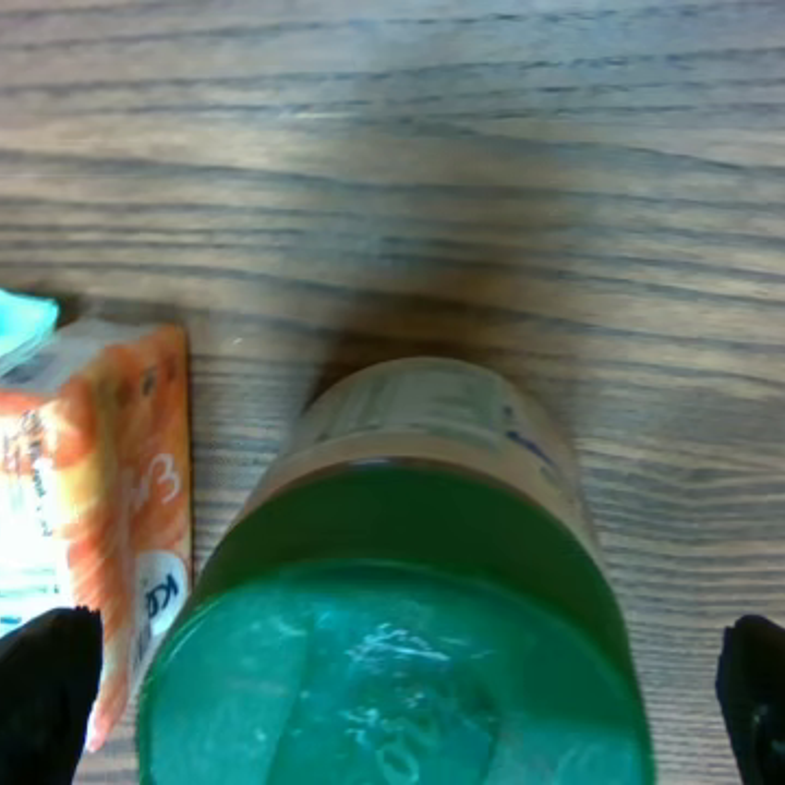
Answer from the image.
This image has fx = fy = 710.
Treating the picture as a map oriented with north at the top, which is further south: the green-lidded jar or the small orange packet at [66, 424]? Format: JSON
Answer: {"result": "the green-lidded jar"}
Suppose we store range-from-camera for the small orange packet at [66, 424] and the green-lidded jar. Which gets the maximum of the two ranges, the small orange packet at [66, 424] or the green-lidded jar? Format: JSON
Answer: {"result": "the small orange packet"}
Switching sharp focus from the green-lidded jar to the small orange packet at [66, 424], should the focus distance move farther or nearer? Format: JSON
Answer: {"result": "farther"}
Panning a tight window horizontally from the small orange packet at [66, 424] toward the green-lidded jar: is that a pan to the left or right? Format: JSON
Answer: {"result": "right"}
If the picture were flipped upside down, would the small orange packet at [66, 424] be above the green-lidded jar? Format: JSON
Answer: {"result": "no"}
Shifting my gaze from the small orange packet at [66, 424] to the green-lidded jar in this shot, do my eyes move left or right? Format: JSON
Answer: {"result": "right"}
